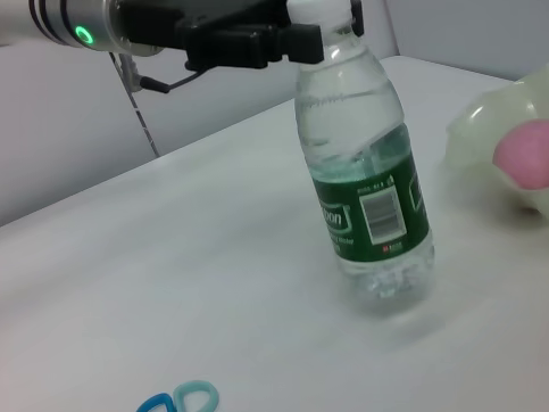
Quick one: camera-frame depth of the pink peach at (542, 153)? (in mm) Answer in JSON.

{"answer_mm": 471}

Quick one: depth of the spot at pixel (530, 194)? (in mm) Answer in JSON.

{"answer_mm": 449}

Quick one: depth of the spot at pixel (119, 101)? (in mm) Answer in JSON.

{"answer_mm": 890}

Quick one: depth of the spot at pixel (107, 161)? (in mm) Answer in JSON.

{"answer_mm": 910}

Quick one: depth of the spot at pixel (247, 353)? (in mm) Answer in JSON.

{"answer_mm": 471}

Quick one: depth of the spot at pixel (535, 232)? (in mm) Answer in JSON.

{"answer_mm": 483}

